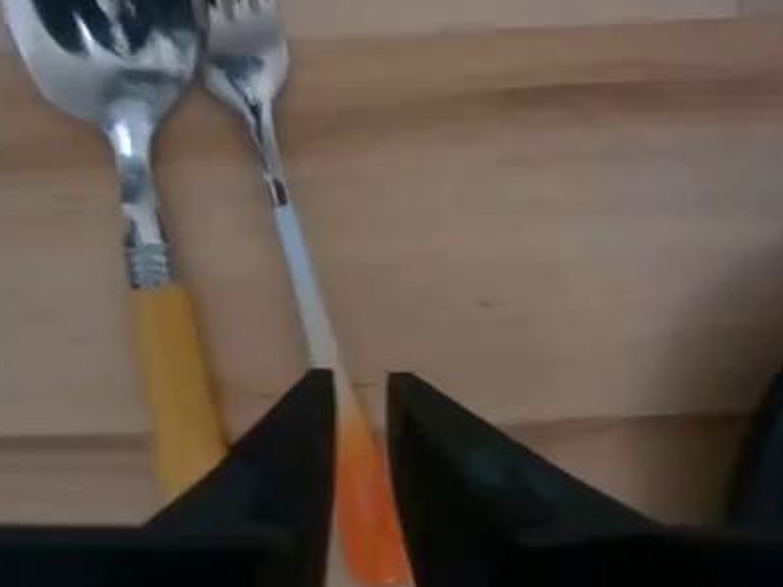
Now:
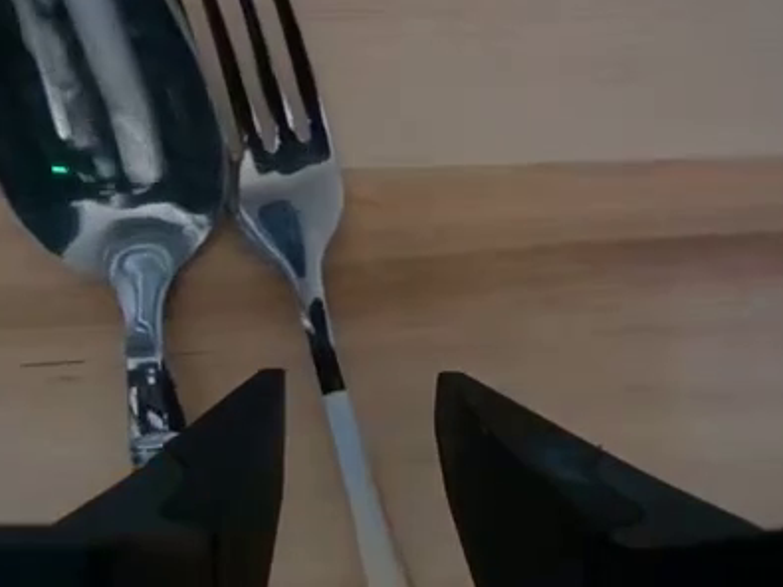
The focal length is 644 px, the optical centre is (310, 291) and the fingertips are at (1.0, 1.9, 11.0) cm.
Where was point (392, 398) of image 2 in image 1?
[333, 218]
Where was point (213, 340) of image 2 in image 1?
[188, 174]
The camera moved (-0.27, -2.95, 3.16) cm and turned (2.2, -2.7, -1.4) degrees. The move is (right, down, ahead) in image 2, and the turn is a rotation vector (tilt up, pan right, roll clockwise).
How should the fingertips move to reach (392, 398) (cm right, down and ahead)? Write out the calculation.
Match in image 1: (333, 218)
Lens distortion: small
Corrected for the turn = (333, 218) rotated by (-2.2, 2.7, 1.4) degrees = (365, 244)
Shift in y = 244 − 398 = -154 px
Pixels from centre = 244 − 291 = -47 px
Depth = (focal length × move down − pixels from centre × move ahead) ÷ shift = (644 × (-2.95) − (-47) × 3.16) ÷ (-154) = (-1899.8 − (-148.52)) ÷ (-154) = -1751.28 ÷ (-154) = 11.4 cm
Right of the camera = (x − centre x) × depth ÷ focal length = (392 − 310) × 11.4 ÷ 644 = 1.5 cm
Down from the camera = (y − centre y) × depth ÷ focal length = (398 − 291) × 11.4 ÷ 644 = 1.9 cm
Offset = (right, down, depth) − fingertips = (1.5, 1.9, 11.4) − (1.0, 1.9, 11.0) = (0.5, 0.0, 0.4) cm
Is that point where the fingertips would close? yes
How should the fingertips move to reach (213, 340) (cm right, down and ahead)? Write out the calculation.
Match in image 1: (188, 174)
Lens distortion: small
Corrected for the turn = (188, 174) rotated by (-2.2, 2.7, 1.4) degrees = (222, 198)
Shift in y = 198 − 340 = -142 px
Pixels from centre = 198 − 291 = -93 px
Depth = (focal length × move down − pixels from centre × move ahead) ÷ shift = (644 × (-2.95) − (-93) × 3.16) ÷ (-142) = (-1899.8 − (-293.88)) ÷ (-142) = -1605.92 ÷ (-142) = 11.3 cm
Right of the camera = (x − centre x) × depth ÷ focal length = (213 − 310) × 11.3 ÷ 644 = -1.7 cm
Down from the camera = (y − centre y) × depth ÷ focal length = (340 − 291) × 11.3 ÷ 644 = 0.9 cm
Offset = (right, down, depth) − fingertips = (-1.7, 0.9, 11.3) − (1.0, 1.9, 11.0) = (-2.7, -1.0, 0.3) cm
Is that point where the fingertips would close? maybe
